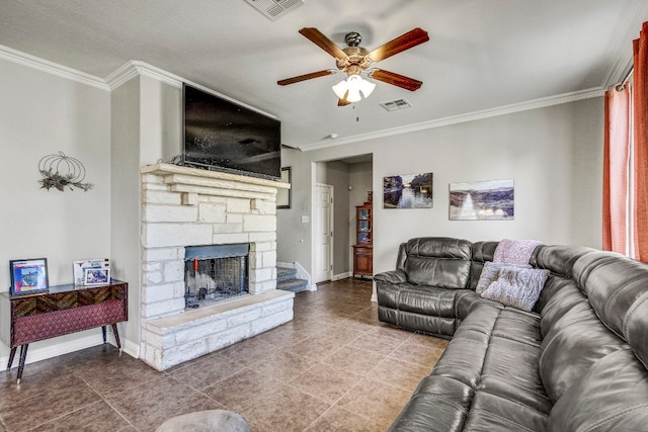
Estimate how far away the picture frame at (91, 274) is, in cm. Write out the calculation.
Edges: (73, 272), (110, 272)
Actual span ≈ 36.1 cm
Span in the image = 110 - 73 = 37 px
Focal length ≈ 310 px
Distance from the camera = focal length * actual span / span in the image = 310 * 36.1 / 37 = 302.5 cm
